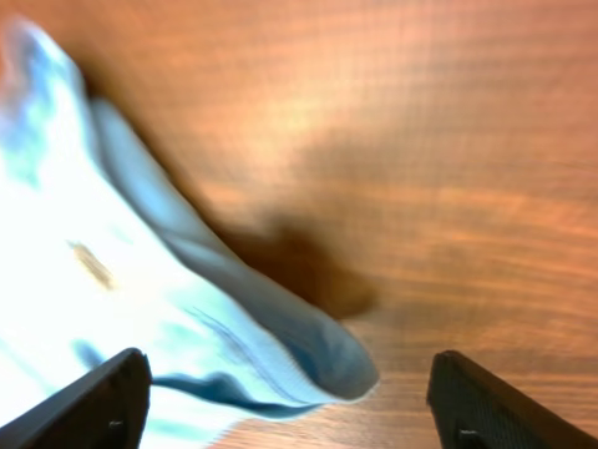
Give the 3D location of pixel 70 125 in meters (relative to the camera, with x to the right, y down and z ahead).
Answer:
(-0.100, -0.043, 0.173)

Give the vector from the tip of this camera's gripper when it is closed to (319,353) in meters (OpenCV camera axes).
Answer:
(0.012, 0.025, 0.090)

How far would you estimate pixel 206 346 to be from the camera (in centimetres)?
18.9

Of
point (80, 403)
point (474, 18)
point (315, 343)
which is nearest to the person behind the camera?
point (80, 403)

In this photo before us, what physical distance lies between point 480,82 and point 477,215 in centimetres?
5.3

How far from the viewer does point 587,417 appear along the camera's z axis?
0.185m

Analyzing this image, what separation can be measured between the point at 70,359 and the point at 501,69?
237 mm

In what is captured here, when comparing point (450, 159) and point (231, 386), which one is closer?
point (450, 159)

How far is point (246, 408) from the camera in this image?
19.4 centimetres

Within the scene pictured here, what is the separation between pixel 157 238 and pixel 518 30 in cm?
17.0

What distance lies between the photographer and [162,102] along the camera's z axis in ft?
0.557

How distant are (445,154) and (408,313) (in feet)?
0.233

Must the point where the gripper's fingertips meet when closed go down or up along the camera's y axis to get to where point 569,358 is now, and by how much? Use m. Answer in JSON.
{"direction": "down", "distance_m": 0.025}

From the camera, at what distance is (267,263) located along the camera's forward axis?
7.14 inches

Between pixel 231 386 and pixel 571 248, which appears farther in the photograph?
pixel 231 386

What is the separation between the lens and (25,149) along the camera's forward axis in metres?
0.177

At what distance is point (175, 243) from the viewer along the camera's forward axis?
0.180 m

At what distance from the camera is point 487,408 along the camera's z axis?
0.070 meters

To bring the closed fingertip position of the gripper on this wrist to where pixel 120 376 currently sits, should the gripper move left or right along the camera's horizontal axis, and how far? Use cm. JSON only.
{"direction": "left", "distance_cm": 3.3}

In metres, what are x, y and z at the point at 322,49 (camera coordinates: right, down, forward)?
(0.009, -0.070, 0.161)

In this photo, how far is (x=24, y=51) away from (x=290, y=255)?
144mm

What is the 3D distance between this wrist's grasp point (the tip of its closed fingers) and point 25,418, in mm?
53

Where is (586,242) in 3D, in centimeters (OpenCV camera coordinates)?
(11.9, 0.8, 17.0)

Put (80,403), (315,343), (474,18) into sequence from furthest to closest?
1. (315,343)
2. (474,18)
3. (80,403)

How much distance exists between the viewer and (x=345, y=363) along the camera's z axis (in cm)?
18.4

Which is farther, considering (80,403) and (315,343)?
(315,343)

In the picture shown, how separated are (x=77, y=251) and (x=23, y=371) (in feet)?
0.247
